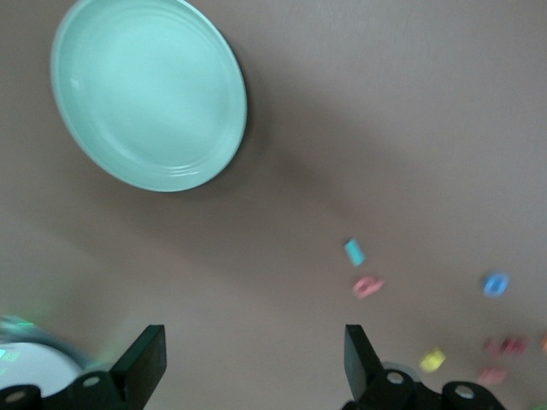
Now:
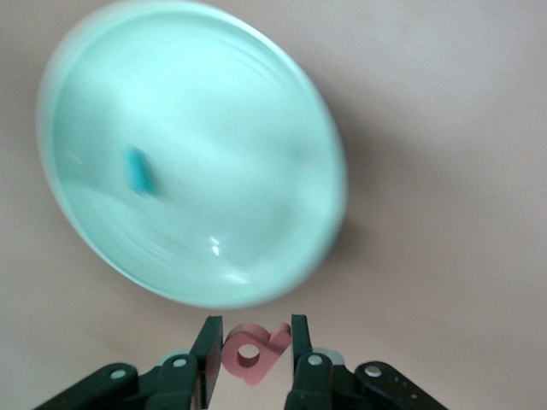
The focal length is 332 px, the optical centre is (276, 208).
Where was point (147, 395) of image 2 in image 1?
on the gripper
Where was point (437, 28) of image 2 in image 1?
[302, 20]
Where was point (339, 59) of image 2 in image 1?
[248, 32]
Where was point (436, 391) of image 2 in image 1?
[311, 262]
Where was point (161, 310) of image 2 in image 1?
[126, 202]
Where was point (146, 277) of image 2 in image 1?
[117, 171]
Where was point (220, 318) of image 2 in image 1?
on the gripper
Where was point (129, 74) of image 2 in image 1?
[113, 27]
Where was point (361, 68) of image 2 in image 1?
[261, 39]
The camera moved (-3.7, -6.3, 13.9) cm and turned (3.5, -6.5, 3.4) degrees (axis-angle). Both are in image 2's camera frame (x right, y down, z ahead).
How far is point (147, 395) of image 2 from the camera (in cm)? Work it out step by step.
Match in image 1: it moves with the camera, so can't triangulate
Depth by eye ≈ 10.5 cm
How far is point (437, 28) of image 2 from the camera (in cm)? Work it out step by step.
Match in image 1: (302, 20)
Lens distortion: small
Corrected for the turn = (302, 20) rotated by (-3.5, 6.5, -3.4) degrees = (328, 41)
Shift in x = 328 − 437 = -109 px
Pixels from centre = 328 − 276 = 52 px
Depth = (focal length × move right − pixels from centre × move ahead) ÷ shift = (332 × (-3.7) − 52 × 13.9) ÷ (-109) = (-1228.4 − 722.8) ÷ (-109) = -1951.2 ÷ (-109) = 17.9 cm
